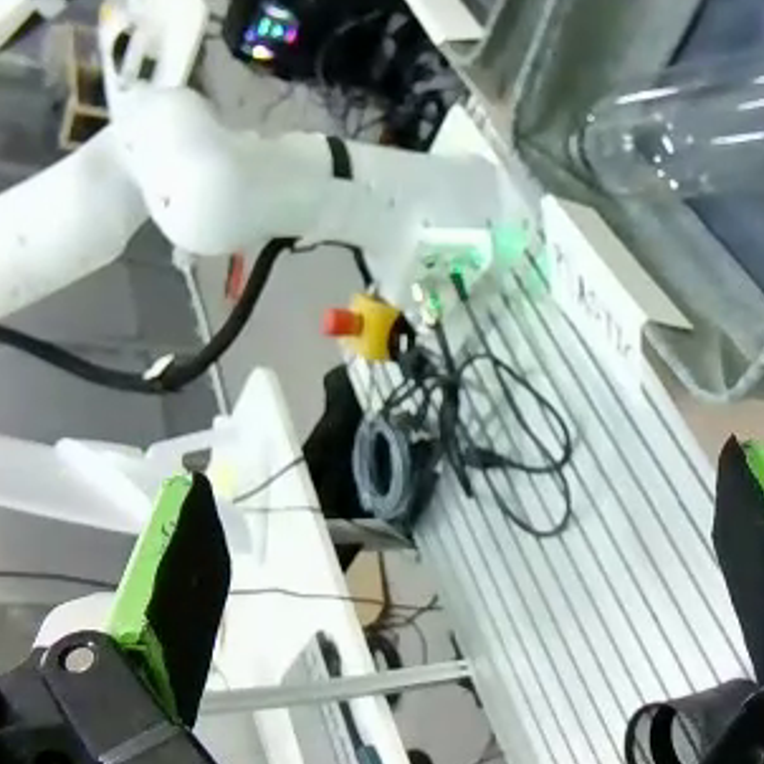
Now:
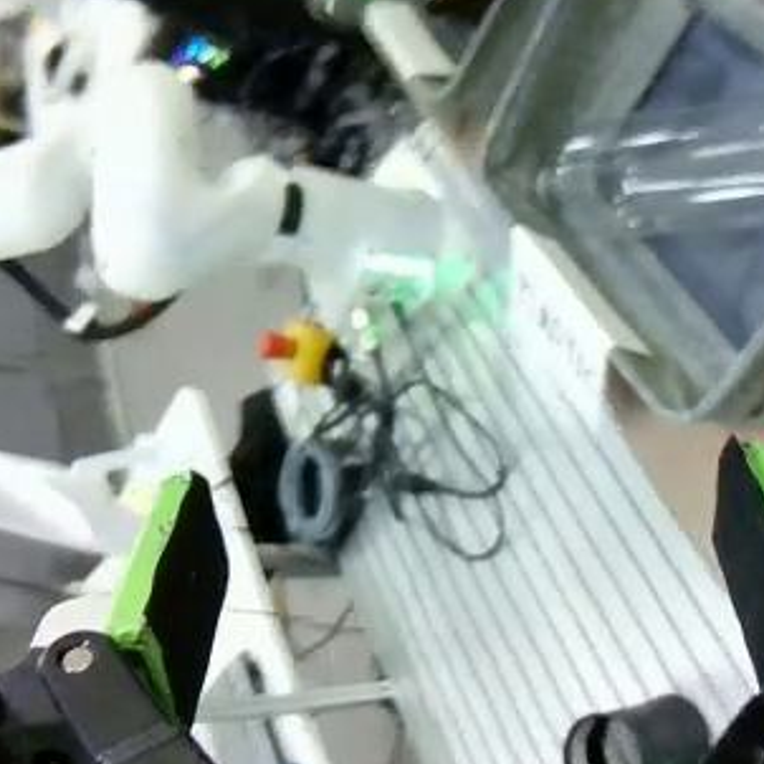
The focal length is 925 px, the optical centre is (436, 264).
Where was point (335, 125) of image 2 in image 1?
[412, 92]
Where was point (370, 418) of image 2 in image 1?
[436, 393]
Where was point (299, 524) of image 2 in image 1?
[373, 502]
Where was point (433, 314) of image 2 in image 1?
[496, 284]
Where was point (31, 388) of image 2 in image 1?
[129, 370]
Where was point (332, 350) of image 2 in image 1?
[398, 325]
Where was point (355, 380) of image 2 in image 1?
[422, 355]
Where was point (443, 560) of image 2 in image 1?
[513, 537]
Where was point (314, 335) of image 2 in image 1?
[379, 310]
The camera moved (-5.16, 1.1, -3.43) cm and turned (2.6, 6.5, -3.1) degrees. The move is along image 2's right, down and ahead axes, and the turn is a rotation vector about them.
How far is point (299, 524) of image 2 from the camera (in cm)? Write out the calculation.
In image 1: (373, 502)
Lens distortion: too large to triangulate
Estimated depth ≈ 113.2 cm
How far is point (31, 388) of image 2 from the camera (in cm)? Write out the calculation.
In image 1: (129, 370)
Lens distortion: too large to triangulate
Estimated depth ≈ 417.9 cm
